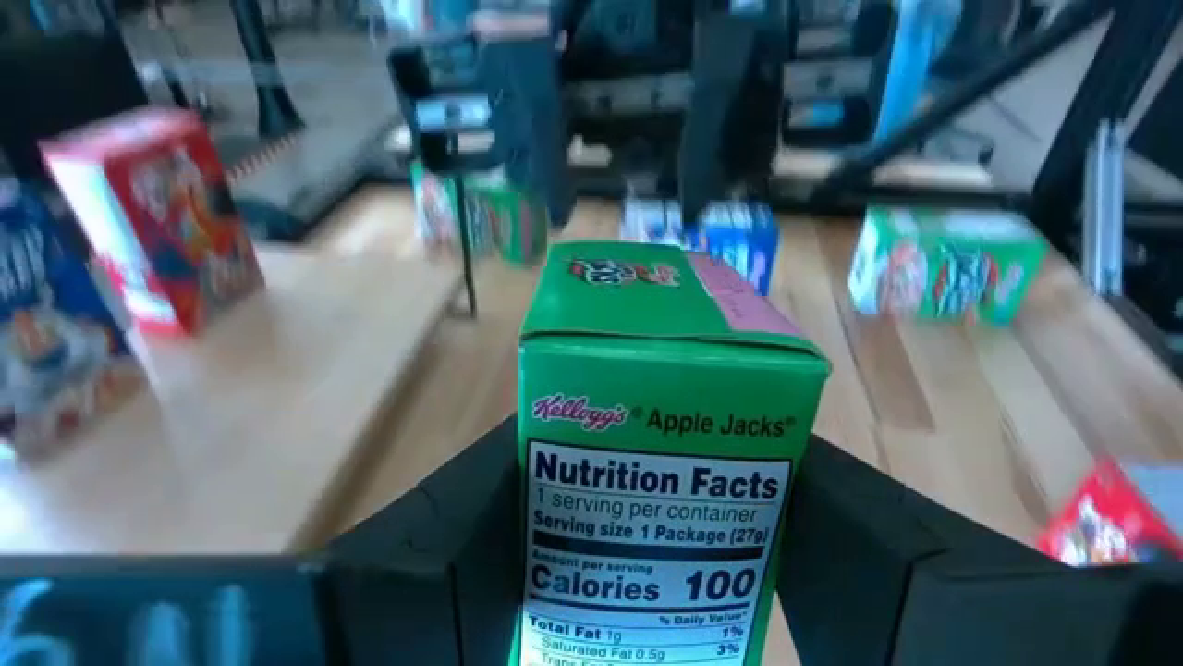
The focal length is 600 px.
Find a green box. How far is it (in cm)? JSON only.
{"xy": [947, 261], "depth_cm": 44.7}
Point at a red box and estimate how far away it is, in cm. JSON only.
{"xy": [1119, 524], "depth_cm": 25.9}
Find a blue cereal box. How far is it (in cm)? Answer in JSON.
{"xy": [736, 237], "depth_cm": 45.2}
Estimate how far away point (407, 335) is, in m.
0.39
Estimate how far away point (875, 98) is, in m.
0.21
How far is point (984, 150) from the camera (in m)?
3.02
